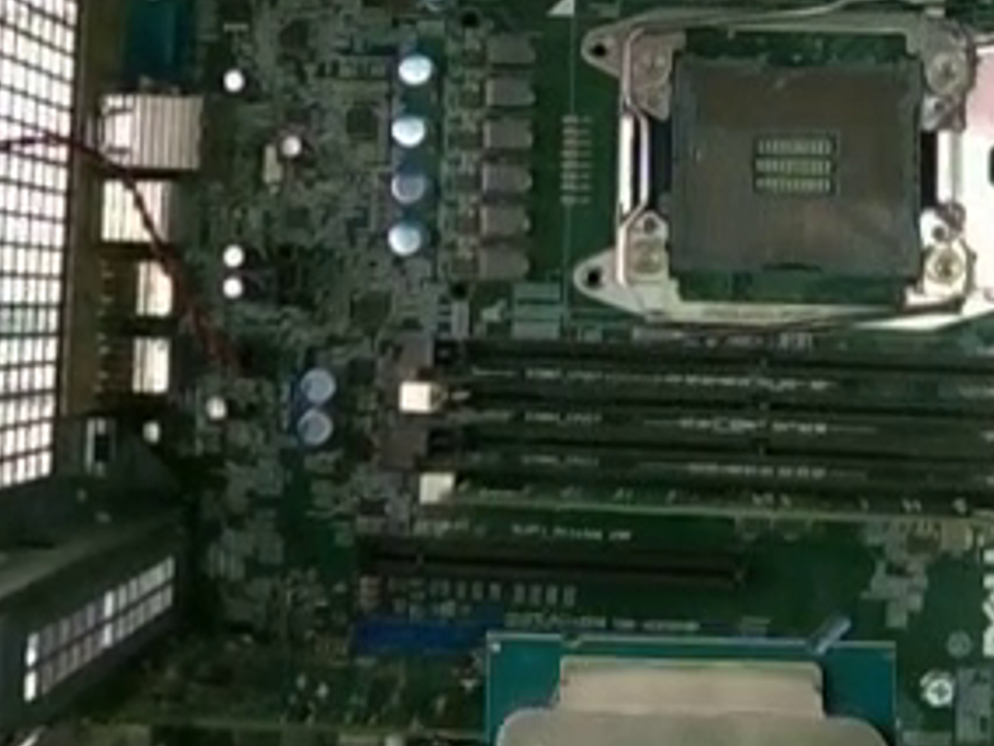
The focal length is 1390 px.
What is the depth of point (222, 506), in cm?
33.5
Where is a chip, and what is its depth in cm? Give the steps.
Location: (796, 162)
Edges: (674, 168), (922, 171)
Apparent size = sqrt((922 - 674)^2 + (171 - 168)^2) = 248 px
Actual size: about 5.8 cm
Depth = focal length * actual size / apparent size = 1390 * 5.8 / 248 = 32.5 cm
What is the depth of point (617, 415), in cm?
32.8
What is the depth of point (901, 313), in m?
0.324
